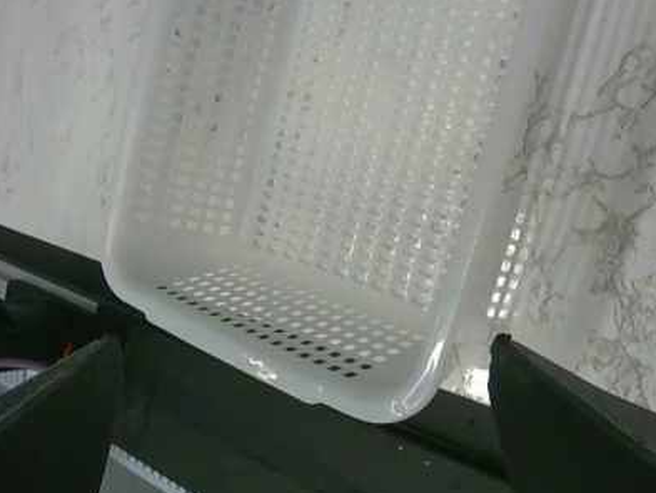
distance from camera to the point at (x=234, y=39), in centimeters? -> The point at (x=234, y=39) appears at a camera distance of 46 centimeters.
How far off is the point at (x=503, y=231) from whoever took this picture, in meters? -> The distance from the camera to the point at (x=503, y=231) is 0.39 meters.
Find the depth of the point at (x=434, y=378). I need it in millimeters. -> The camera sees the point at (x=434, y=378) at a depth of 302 millimeters.
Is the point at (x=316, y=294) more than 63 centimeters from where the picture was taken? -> No.
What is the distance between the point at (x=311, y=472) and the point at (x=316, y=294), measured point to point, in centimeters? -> The point at (x=316, y=294) lies at a distance from the point at (x=311, y=472) of about 13 centimeters.
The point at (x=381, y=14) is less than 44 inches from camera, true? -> Yes.
